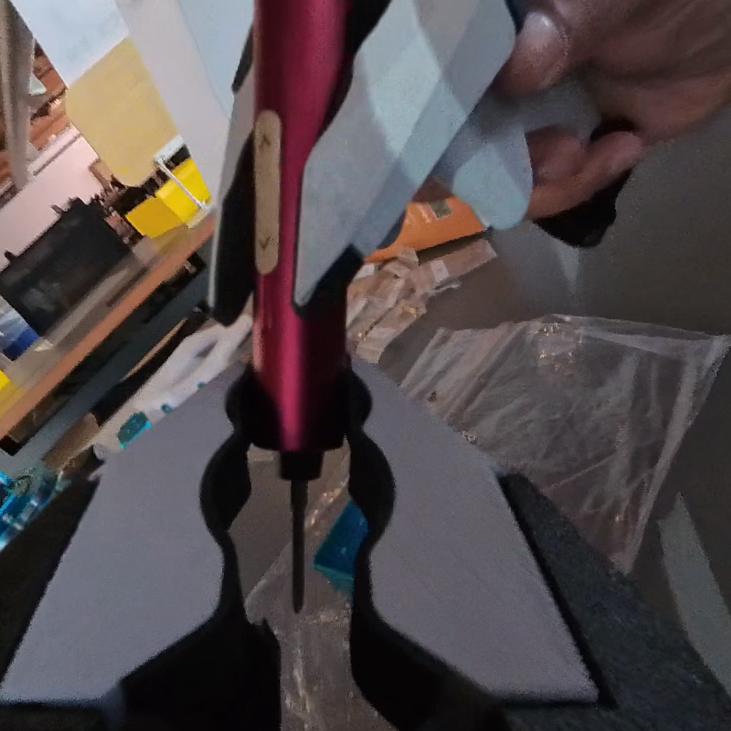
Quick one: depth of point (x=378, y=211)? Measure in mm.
108
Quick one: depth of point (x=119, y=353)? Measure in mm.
1332
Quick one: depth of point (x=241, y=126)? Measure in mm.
137
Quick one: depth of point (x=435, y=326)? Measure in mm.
409
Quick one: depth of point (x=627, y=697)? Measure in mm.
64
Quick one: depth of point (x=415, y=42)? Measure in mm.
108
